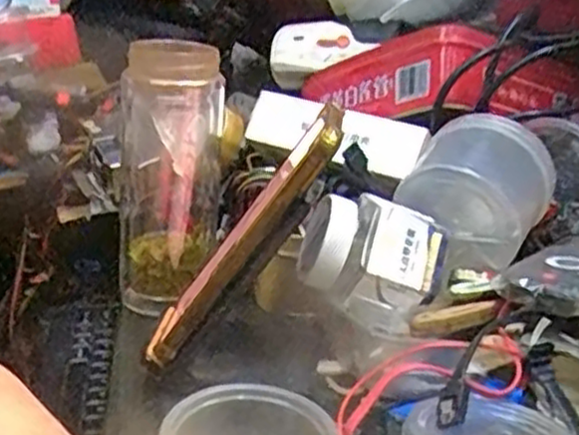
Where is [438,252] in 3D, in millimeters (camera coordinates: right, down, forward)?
(82, 19, 425)

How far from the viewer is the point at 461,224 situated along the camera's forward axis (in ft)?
1.545

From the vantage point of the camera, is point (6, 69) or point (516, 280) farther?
point (6, 69)

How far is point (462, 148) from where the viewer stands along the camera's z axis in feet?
1.631

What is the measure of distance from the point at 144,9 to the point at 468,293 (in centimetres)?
69.5

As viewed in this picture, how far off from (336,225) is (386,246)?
3.1 centimetres

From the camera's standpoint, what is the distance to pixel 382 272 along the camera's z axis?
422 mm

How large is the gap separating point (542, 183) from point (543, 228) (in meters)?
0.051

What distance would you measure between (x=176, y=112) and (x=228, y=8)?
0.279 m

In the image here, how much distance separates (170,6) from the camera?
97.1cm

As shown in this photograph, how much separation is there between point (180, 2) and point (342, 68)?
0.410 meters

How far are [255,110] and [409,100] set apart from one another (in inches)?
4.61

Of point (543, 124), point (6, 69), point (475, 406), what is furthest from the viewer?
point (6, 69)

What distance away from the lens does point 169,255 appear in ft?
1.731

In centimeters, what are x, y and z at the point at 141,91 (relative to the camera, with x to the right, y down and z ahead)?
(-9.5, -8.1, 49.4)

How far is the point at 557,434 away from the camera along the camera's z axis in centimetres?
35.9

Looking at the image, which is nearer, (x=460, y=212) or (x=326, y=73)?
(x=460, y=212)

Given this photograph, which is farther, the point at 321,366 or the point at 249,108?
the point at 249,108

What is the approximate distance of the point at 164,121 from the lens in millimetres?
490

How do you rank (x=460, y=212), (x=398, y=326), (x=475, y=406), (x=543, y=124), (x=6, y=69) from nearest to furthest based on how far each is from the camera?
(x=475, y=406) < (x=398, y=326) < (x=460, y=212) < (x=543, y=124) < (x=6, y=69)

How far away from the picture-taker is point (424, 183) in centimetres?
47.3

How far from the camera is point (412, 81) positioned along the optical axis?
1.777 ft

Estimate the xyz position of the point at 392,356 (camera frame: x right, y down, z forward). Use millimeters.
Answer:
(53, 72, 403)
